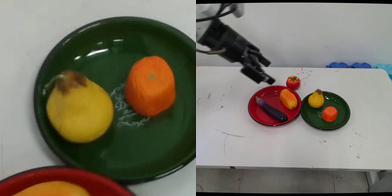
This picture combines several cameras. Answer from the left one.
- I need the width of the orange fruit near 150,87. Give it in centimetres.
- 5.9 centimetres wide.
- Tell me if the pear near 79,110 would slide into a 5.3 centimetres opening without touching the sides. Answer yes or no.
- no
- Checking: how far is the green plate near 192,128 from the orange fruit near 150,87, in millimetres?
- That's roughly 73 millimetres.
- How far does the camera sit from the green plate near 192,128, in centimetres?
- It's about 52.2 centimetres away.
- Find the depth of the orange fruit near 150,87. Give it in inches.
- About 19.6 inches.
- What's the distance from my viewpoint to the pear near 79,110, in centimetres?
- Around 46.1 centimetres.
